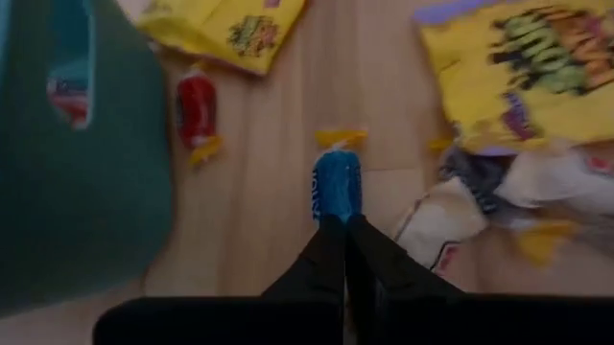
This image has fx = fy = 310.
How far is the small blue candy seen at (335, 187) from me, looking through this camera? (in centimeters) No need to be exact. 11 cm.
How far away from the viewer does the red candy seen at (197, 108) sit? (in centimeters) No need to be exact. 14 cm.
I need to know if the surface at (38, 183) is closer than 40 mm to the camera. No.
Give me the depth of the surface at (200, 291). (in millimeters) 121 mm.
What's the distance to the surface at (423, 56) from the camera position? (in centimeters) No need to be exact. 13 cm.
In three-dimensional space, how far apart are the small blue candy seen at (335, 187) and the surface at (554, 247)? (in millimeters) 73 mm.
